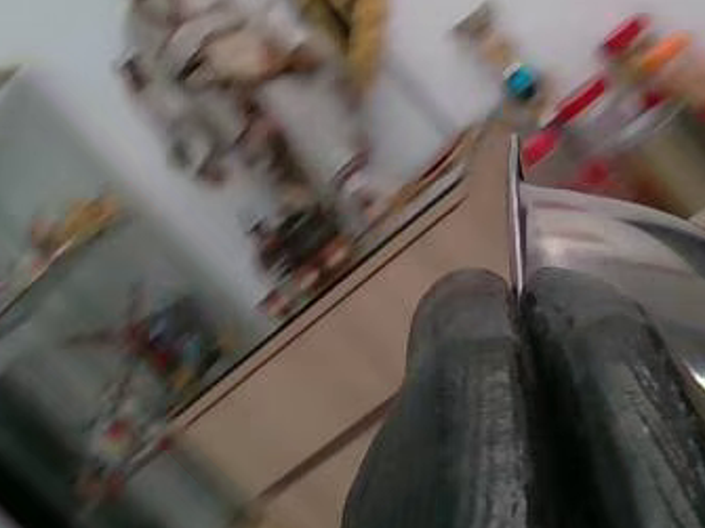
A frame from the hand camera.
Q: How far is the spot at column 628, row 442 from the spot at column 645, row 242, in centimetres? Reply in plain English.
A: The vector from the spot at column 628, row 442 to the spot at column 645, row 242 has a length of 7.9 centimetres.
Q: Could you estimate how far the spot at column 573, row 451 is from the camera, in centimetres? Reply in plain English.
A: In camera coordinates, the spot at column 573, row 451 has a depth of 6.7 centimetres.
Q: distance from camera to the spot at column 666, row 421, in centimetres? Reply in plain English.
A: The spot at column 666, row 421 lies at roughly 6.3 centimetres from the camera.
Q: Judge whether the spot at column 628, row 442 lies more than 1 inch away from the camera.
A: yes
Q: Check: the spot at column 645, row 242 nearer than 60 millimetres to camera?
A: no
